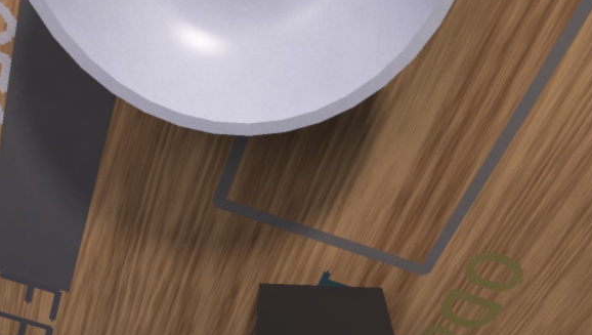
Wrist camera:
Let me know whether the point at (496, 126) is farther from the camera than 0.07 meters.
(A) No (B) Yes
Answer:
B
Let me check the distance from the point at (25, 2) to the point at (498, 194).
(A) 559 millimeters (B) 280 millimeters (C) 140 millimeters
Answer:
C
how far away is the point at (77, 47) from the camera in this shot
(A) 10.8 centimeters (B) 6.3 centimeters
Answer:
A
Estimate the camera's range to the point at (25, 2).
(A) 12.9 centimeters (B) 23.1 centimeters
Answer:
A
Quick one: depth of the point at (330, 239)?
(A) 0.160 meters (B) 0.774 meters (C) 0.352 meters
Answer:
A
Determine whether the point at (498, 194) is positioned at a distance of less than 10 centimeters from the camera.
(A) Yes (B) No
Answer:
B
